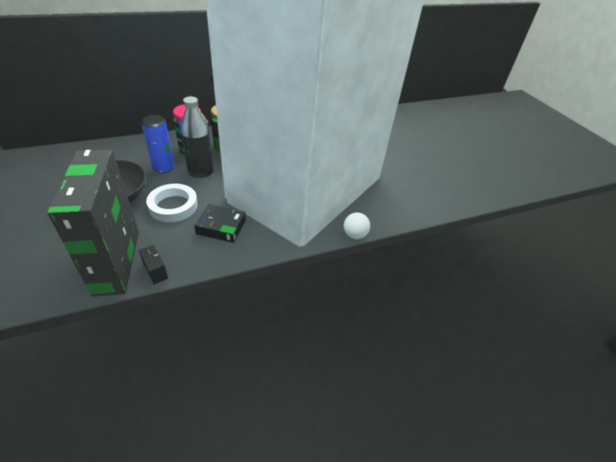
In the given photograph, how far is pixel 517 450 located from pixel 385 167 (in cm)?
104.5

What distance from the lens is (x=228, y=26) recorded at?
612mm

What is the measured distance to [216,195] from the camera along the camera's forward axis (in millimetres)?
917

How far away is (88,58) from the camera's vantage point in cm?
99.4

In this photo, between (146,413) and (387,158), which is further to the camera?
(146,413)

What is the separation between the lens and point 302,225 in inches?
30.39

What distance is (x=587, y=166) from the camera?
1135mm

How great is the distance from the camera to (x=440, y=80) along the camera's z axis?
145.7 centimetres

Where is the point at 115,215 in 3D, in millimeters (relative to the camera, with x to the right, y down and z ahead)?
(-334, -26, 669)

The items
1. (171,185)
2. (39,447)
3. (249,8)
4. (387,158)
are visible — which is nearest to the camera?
(249,8)

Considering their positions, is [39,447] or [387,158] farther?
[39,447]

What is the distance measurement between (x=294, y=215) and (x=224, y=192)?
24.2cm

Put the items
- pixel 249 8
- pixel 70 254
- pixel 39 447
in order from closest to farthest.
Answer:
pixel 249 8
pixel 70 254
pixel 39 447

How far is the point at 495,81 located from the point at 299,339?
130.8 cm

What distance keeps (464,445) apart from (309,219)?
3.364 ft

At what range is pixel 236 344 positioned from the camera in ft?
4.831

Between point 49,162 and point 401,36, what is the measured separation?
0.875 m

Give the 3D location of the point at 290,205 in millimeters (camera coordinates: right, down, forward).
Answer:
(-34, -51, 758)

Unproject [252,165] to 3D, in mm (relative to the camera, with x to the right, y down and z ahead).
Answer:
(-109, -131, 764)

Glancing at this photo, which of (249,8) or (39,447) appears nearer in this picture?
(249,8)

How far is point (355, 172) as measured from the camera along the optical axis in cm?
85.9

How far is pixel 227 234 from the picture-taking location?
794mm

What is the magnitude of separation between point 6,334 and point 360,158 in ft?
2.402
